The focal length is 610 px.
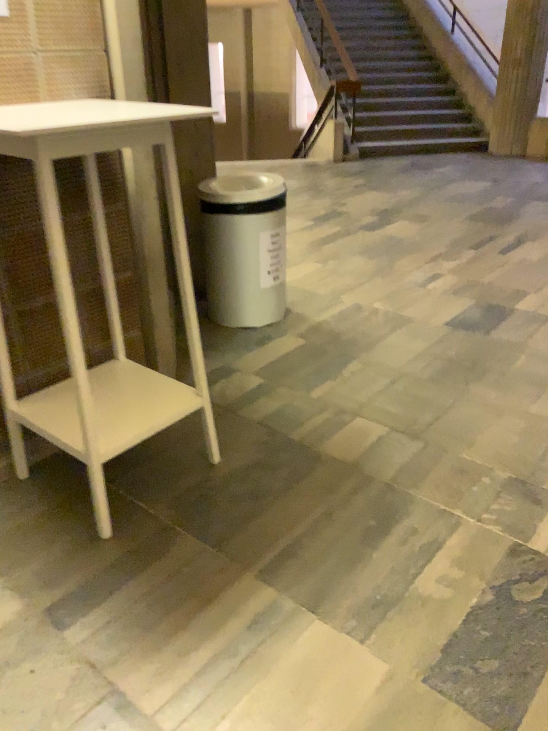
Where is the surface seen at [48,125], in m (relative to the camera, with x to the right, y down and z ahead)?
(-0.51, -0.53, 1.39)

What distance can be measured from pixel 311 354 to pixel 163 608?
158 centimetres

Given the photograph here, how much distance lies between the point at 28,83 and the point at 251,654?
172 cm

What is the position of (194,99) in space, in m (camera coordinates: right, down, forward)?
(-0.41, -1.35, 3.19)

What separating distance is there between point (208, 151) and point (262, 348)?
3.78 feet

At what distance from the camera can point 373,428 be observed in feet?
7.75

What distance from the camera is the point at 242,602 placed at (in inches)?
63.9

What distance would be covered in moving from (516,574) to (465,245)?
3174mm

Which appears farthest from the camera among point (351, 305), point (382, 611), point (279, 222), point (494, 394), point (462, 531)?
point (351, 305)

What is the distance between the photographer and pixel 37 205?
5.70 ft

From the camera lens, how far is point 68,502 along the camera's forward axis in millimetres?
2002

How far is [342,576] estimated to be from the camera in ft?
5.55

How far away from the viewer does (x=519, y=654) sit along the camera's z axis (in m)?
1.47

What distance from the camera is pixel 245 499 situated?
2.00 metres

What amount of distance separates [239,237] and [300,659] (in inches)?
80.9

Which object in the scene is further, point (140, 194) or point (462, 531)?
point (140, 194)

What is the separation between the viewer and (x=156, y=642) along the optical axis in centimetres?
151

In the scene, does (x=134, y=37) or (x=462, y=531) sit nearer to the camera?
(x=462, y=531)

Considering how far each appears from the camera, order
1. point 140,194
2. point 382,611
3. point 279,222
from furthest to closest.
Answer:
1. point 279,222
2. point 140,194
3. point 382,611

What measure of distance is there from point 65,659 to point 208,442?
869 millimetres

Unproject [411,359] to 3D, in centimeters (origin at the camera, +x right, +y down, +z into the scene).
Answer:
(65, 1, 288)

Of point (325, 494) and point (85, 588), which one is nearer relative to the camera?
point (85, 588)

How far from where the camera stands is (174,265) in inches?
86.2
